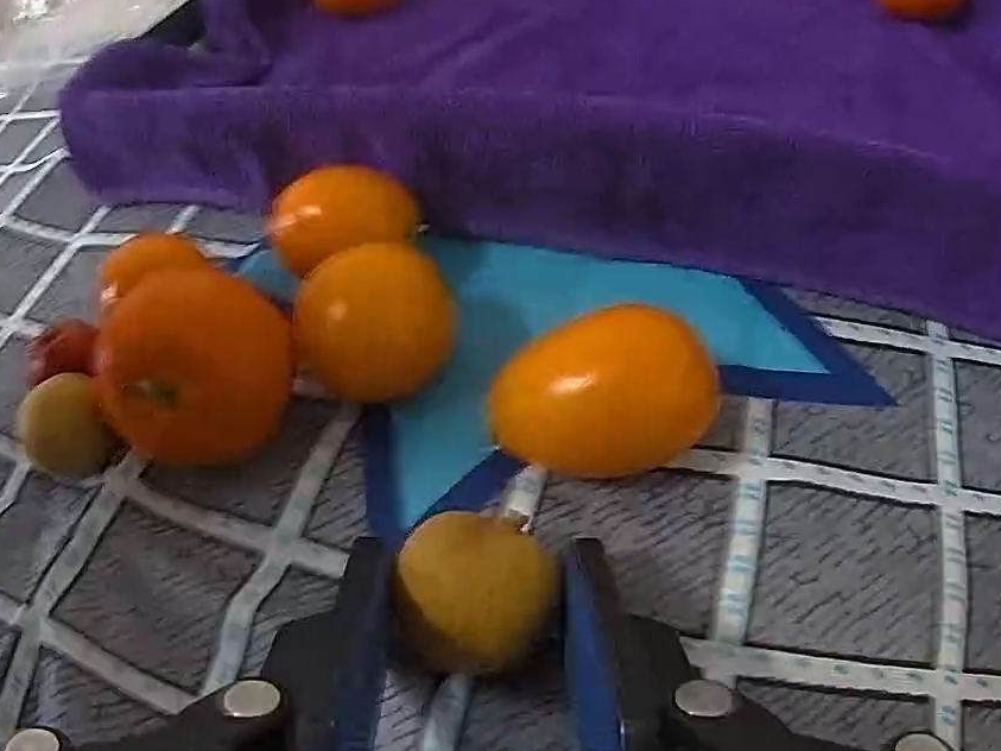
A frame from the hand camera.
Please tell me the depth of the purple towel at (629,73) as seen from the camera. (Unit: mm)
218

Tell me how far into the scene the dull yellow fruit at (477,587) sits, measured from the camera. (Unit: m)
0.104

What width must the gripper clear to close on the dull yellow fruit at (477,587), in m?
0.025

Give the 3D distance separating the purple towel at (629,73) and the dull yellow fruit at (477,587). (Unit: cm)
17.8

